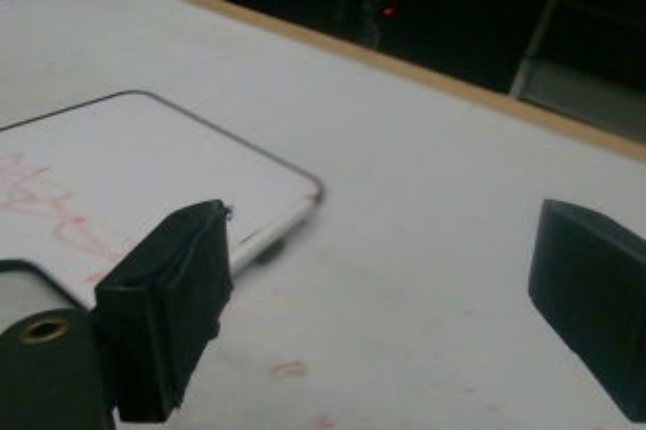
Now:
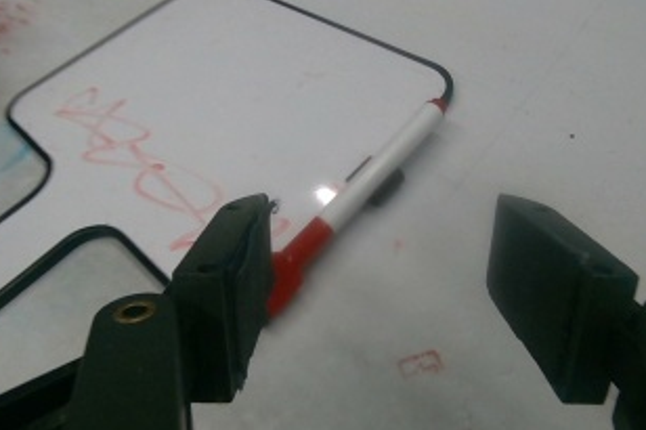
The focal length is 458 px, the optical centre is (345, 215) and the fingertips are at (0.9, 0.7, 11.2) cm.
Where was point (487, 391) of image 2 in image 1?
[337, 388]
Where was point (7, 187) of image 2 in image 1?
out of view
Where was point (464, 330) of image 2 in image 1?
[322, 349]
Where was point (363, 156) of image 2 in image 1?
[253, 229]
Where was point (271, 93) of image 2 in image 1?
[184, 178]
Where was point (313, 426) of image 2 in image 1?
[201, 415]
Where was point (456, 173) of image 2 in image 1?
[322, 247]
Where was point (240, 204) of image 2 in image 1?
[187, 212]
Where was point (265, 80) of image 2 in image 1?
[180, 169]
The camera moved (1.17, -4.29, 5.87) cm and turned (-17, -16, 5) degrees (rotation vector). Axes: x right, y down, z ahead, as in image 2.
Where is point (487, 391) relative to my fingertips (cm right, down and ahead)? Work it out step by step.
Same point in image 1: (337, 388)
Lens distortion: small
Corrected for the turn = (337, 388) rotated by (17, 16, -5) degrees = (474, 242)
Parallax in y = 242 − 391 = -149 px
Pixels from centre = 242 − 215 = 27 px
Depth = (focal length × move down − pixels from centre × move ahead) / parallax = (458 × (-4.29) − 27 × 5.87) / (-149) = (-1964.82 − 158.49) / (-149) = -2123.31 / (-149) = 14.3 cm
Right of the camera = (x − centre x) × depth / focal length = (487 − 345) × 14.3 / 458 = 4.4 cm
Down from the camera = (y − centre y) × depth / focal length = (391 − 215) × 14.3 / 458 = 5.5 cm
From the fingertips = (right, down, depth) − fingertips = (4.4, 5.5, 14.3) − (0.9, 0.7, 11.2) = (3.5, 4.8, 3.1) cm
If I closed now, would that point be between the fingertips? no
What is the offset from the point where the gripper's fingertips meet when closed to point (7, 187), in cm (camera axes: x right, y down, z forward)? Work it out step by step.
Same point in image 1: out of view, so can't triangulate
Estimated depth ≈ 22.5 cm
Right of the camera ≈ -16.8 cm
Down from the camera ≈ -1.4 cm
From the fingertips = (right, down, depth) − fingertips = (-16.8, -1.4, 22.5) − (0.9, 0.7, 11.2) = (-17.7, -2.1, 11.3) cm
If I closed now, would that point be between the fingertips? no
